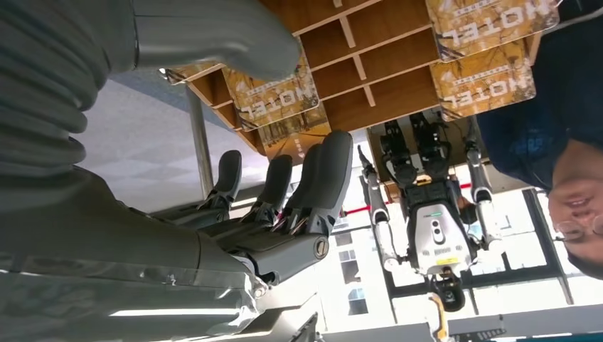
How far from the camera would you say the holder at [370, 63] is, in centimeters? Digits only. 20.3
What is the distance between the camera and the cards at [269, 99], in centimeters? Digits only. 19.9
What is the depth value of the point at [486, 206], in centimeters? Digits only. 180.0
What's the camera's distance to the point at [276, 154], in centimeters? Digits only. 24.6
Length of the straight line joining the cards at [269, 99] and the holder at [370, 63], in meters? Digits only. 0.071
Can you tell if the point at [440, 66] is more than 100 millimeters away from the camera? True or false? true
